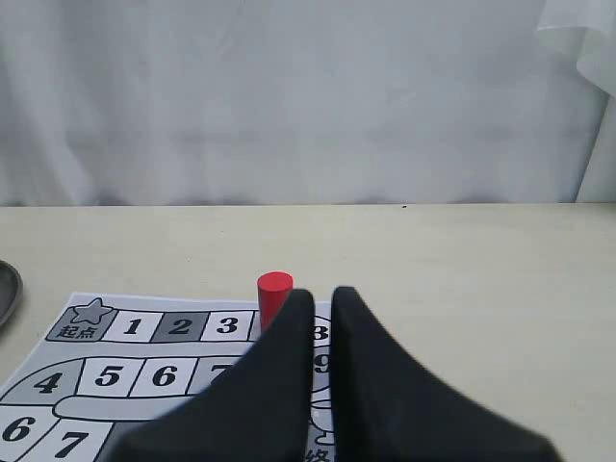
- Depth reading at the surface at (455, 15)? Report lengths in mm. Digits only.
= 637
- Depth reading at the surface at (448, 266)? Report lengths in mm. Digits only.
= 571
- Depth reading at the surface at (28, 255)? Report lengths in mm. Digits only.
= 602
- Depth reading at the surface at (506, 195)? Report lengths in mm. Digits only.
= 750
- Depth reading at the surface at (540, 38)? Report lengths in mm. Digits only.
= 644
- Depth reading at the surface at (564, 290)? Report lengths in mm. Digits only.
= 526
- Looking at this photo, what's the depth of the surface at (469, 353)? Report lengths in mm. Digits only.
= 432
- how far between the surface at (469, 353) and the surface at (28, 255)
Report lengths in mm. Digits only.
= 530
